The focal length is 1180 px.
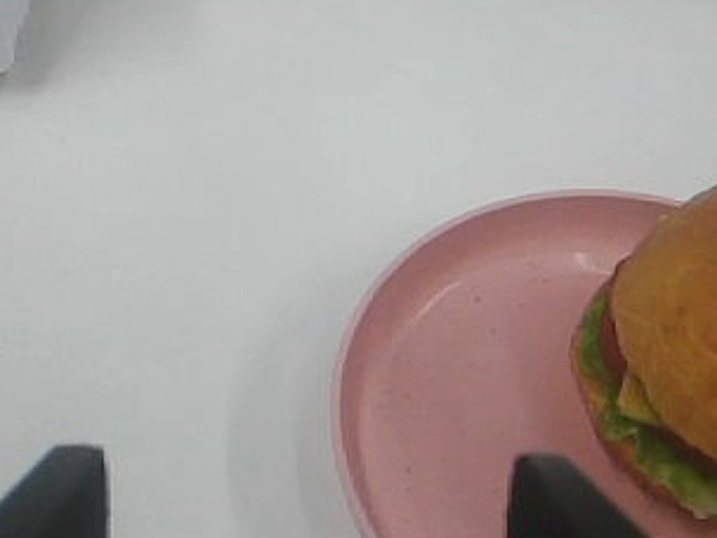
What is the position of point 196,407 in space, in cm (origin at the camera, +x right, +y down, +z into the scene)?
(-5.7, 4.8, 41.4)

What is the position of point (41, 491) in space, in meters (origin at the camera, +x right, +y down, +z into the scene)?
(-0.028, 0.019, 0.103)

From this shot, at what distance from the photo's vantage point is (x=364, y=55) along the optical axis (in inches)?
21.33

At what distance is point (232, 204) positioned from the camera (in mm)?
478

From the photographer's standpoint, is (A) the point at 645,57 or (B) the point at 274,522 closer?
(B) the point at 274,522

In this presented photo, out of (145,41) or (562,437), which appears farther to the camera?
(145,41)

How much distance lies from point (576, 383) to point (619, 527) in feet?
1.04

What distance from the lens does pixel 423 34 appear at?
554 millimetres

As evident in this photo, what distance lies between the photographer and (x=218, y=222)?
0.47 m

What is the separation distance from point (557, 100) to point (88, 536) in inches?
17.73

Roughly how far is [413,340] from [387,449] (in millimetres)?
46

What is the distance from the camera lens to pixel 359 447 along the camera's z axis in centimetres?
39.4

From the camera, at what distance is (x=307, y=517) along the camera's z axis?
389 mm

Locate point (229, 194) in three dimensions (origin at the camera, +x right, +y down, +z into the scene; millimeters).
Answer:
(-53, -31, 481)

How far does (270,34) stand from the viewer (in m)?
0.55

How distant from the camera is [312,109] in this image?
51.7 centimetres

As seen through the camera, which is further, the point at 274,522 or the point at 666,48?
the point at 666,48

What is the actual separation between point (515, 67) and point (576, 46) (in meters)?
0.04

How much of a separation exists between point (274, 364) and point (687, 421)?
0.479ft

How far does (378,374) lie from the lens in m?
0.41

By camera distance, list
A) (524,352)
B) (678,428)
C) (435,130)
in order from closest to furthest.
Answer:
1. (678,428)
2. (524,352)
3. (435,130)

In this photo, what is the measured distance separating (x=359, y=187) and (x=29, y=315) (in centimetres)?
14.3

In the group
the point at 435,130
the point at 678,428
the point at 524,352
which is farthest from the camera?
the point at 435,130
